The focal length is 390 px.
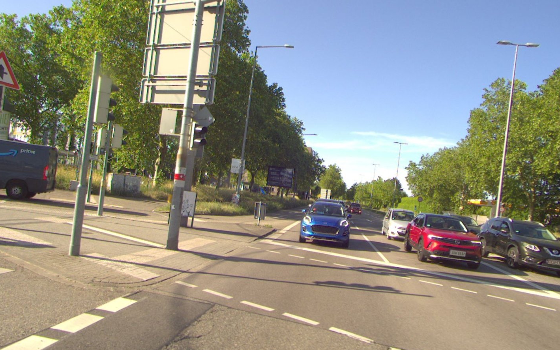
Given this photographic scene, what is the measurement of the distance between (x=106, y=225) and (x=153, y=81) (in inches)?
178

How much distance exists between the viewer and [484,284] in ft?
31.7

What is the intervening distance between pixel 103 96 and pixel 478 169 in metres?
47.5

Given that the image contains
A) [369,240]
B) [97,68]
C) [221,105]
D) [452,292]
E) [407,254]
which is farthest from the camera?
[221,105]

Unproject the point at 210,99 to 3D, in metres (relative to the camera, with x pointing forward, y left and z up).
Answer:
(9.22, 1.63, 1.71)

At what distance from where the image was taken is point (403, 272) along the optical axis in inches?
391

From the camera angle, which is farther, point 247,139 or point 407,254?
point 247,139

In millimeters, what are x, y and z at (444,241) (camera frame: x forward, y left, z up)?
(11837, -4986, -1942)

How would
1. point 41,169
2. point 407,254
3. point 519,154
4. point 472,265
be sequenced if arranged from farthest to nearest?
point 519,154
point 41,169
point 407,254
point 472,265

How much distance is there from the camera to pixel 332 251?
12.4 metres

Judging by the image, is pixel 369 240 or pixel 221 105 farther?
pixel 221 105

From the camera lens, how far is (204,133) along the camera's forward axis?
8.97 m

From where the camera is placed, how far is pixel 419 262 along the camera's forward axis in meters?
12.4

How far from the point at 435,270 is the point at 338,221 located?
146 inches

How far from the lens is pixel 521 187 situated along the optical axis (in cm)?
5082

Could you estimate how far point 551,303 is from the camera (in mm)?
8340

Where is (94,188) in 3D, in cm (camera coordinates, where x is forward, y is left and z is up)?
(2442, 1174, -85)

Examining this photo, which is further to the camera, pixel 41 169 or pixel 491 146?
pixel 491 146

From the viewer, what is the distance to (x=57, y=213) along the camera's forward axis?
12923 mm

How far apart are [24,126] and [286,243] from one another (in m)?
37.8

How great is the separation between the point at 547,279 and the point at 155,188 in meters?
28.2

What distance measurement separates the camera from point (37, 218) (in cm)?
1104

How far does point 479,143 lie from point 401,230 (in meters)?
32.4
